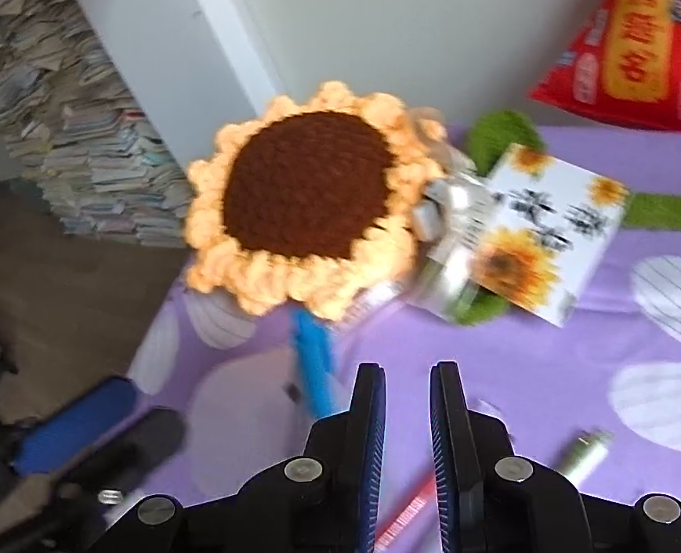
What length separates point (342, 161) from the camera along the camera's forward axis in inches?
12.26

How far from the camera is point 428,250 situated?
0.306 m

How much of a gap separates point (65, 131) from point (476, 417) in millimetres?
1287

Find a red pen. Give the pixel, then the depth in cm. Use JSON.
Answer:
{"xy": [393, 532], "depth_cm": 22.8}

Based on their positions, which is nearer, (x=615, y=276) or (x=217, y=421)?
(x=615, y=276)

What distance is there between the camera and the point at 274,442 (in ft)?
0.939

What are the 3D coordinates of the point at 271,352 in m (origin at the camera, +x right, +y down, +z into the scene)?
(-0.048, 0.053, 0.329)

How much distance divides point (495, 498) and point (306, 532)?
33 mm

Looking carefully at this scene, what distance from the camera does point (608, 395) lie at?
22.9cm

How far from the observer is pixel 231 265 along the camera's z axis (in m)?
0.318

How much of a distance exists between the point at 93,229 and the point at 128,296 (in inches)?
14.83

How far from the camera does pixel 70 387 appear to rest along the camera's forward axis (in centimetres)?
113.7

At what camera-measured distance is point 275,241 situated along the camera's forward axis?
31.3cm

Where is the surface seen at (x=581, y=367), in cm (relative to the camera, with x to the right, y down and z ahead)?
(13.4, 5.3, 24.4)

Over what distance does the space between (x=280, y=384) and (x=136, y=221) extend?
113.4 cm

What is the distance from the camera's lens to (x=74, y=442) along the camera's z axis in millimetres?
154

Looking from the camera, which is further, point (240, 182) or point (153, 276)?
point (153, 276)

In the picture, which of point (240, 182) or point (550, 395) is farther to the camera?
point (240, 182)
